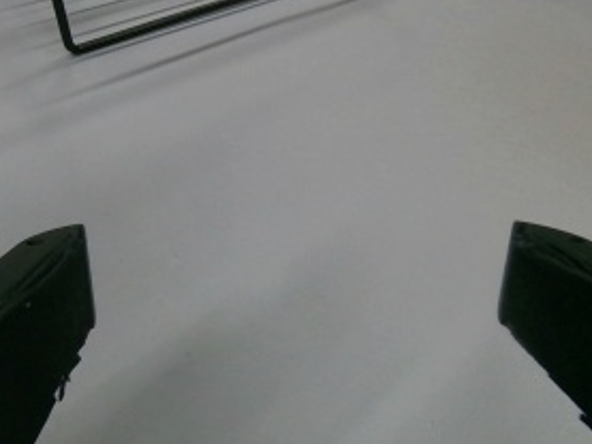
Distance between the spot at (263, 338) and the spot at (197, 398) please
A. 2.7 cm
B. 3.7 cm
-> A.
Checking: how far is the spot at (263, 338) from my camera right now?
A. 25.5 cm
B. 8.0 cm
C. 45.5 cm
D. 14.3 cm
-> D.
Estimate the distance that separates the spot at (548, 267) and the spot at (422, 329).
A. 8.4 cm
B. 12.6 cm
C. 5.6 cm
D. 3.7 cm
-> A.
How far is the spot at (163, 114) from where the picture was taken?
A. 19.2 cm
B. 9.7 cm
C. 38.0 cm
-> A.
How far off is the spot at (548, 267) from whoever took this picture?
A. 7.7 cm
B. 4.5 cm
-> A.
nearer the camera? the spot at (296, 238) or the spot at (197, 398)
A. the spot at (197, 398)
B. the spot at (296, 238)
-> A.
